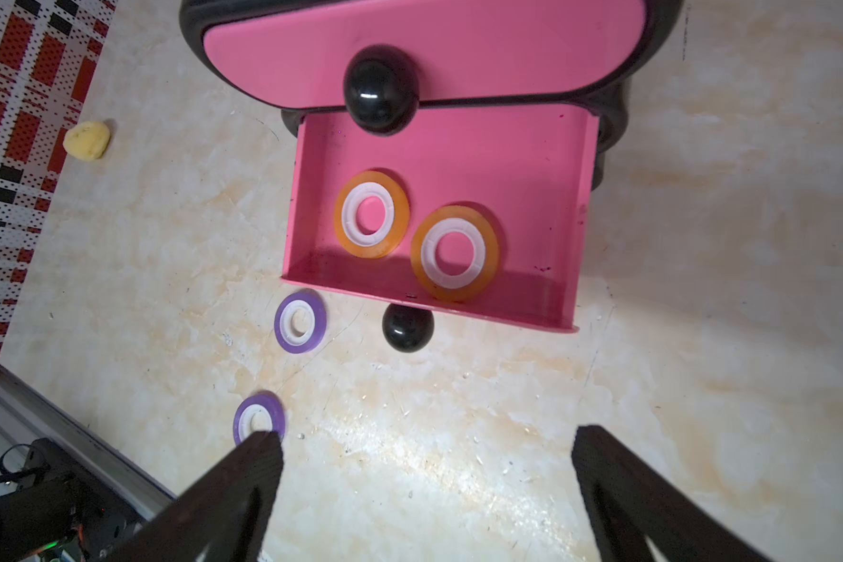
> Give the distance from the end effector fingertips to the open pink drawer @ (439, 154).
164 millimeters
